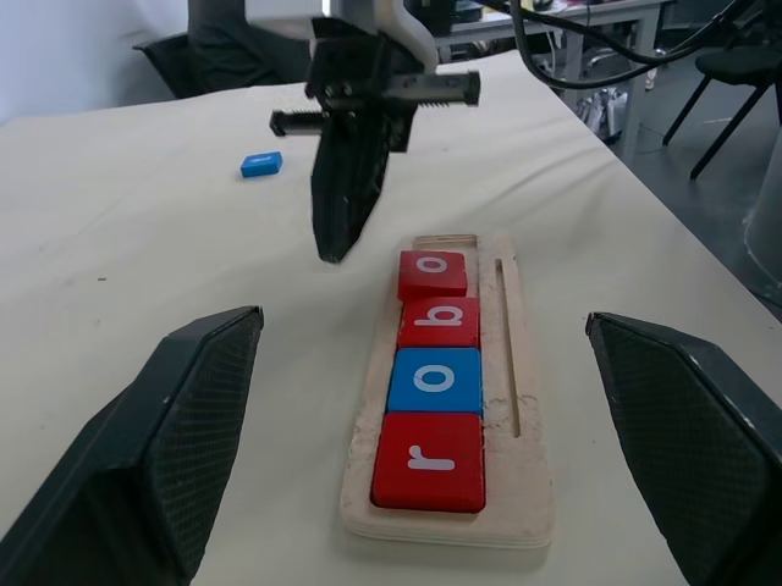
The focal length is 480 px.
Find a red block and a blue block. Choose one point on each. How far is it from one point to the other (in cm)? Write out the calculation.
Red block: at (430, 452), depth ≈ 13.4 cm
Blue block: at (433, 379), depth ≈ 15.8 cm
Gap across the image ≈ 1.7 cm
Depth gap = 15.8 - 13.4 = 2.4 cm
Total distance = √(gap across the image² + depth gap²) = √(1.7² + 2.4²) = 2.9 cm
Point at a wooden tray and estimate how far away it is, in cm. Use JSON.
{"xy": [517, 518], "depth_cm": 12.0}
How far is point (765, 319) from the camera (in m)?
0.179
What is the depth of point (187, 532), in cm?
6.6
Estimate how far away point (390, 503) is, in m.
0.126
